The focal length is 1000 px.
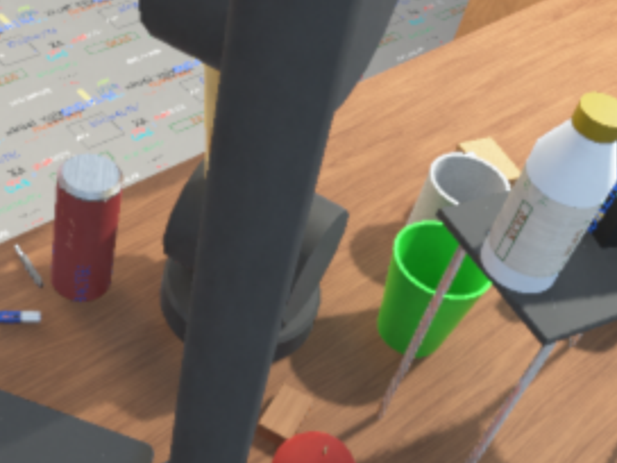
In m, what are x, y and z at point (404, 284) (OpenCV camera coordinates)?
(0.082, 0.046, 0.856)

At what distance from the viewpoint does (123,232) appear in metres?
0.945

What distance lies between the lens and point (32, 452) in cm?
75.2

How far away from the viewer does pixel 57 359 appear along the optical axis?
2.712 feet

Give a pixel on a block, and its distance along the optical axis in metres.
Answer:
(284, 416), 0.821 metres

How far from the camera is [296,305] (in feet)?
2.748

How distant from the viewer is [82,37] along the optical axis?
2456mm

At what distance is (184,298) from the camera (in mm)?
859

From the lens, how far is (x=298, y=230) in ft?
1.313

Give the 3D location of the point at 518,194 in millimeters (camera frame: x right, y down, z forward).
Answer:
(127, -22, 613)

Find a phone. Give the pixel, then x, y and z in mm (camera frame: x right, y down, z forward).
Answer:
[44, 455], at (-203, 171, 753)

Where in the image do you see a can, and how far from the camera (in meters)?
[85, 225], 0.803 meters

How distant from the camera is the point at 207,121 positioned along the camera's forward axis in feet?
2.258
